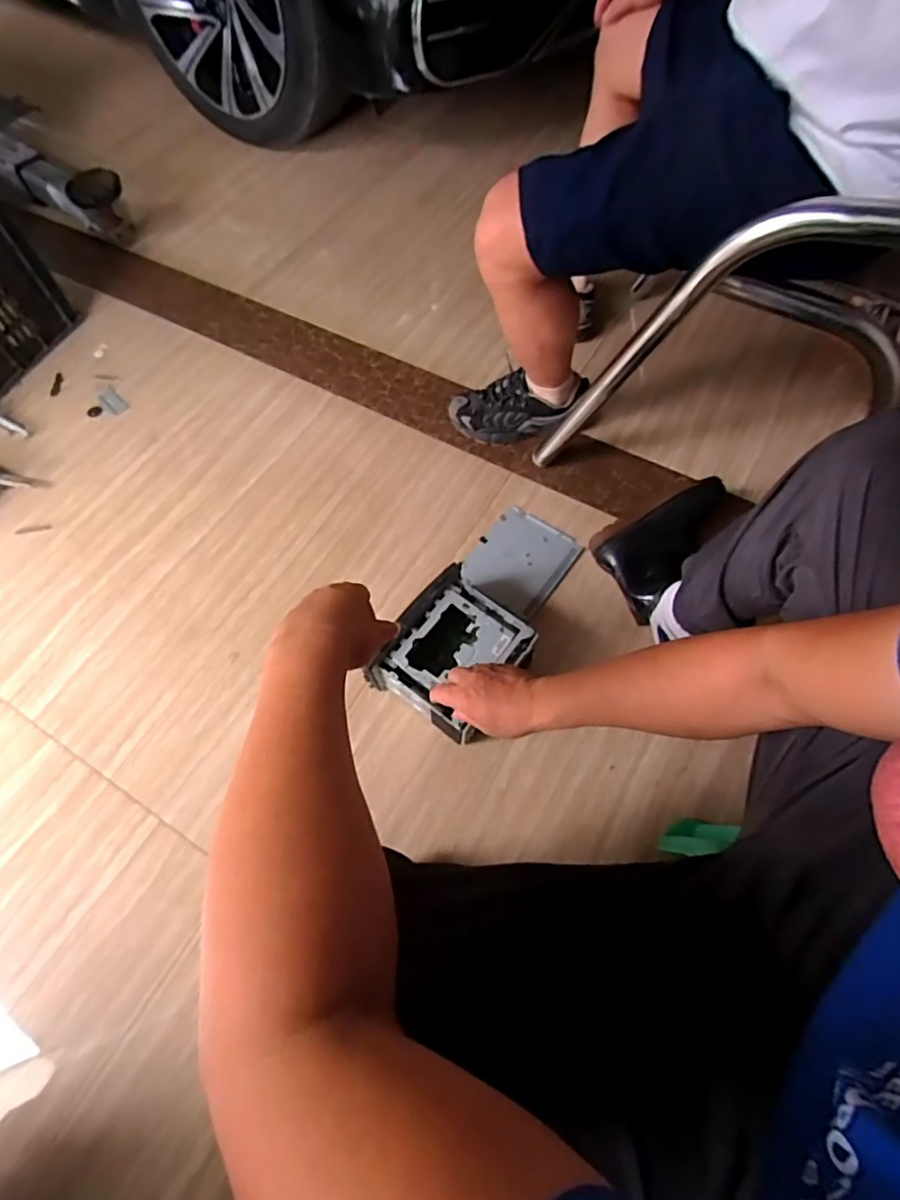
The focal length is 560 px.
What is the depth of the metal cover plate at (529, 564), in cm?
98.5
